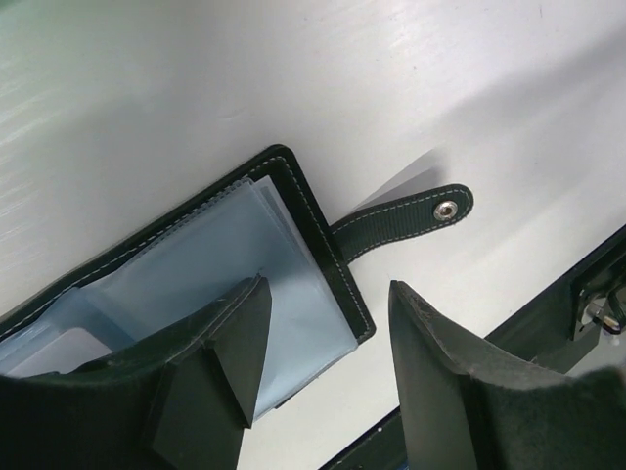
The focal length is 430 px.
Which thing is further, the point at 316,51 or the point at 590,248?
the point at 590,248

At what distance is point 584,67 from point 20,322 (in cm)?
24.8

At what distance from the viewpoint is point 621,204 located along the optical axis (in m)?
0.28

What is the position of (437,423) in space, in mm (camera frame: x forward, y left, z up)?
(69, -21, -31)

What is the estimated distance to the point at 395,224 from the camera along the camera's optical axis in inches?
6.90

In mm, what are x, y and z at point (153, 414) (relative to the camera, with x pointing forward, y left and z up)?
(62, 23, -26)

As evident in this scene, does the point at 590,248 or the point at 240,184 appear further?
the point at 590,248

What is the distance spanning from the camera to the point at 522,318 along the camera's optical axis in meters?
0.28

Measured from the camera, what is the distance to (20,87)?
0.10 m

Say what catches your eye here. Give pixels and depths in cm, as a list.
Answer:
- small metal stud (446,208): 18.2 cm

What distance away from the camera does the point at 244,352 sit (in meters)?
0.11

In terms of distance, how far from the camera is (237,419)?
0.11 m

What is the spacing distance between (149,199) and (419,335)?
8.5cm

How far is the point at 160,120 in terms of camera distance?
0.12 metres

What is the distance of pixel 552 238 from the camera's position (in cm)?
25.4

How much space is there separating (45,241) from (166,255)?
32mm

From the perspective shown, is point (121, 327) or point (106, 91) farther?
point (121, 327)

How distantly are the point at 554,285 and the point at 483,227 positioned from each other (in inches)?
4.55
